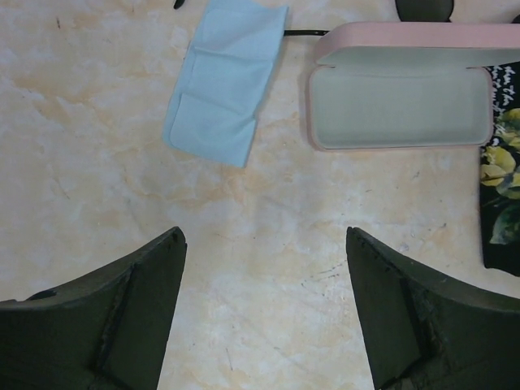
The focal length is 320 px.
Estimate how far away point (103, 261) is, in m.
0.249
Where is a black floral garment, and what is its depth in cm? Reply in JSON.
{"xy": [500, 153], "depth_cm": 27.0}
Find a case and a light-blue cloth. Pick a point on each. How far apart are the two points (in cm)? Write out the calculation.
Case: at (401, 84), depth: about 27.6 cm
Light-blue cloth: at (210, 122), depth: about 24.9 cm
Offset across the image: about 16.8 cm
Depth offset = 27.6 - 24.9 = 2.7 cm
Total distance = sqrt(offset across the image^2 + depth offset^2) = sqrt(16.8^2 + 2.7^2) = 17.0 cm
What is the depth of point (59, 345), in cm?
6.0
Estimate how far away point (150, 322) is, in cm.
10.6
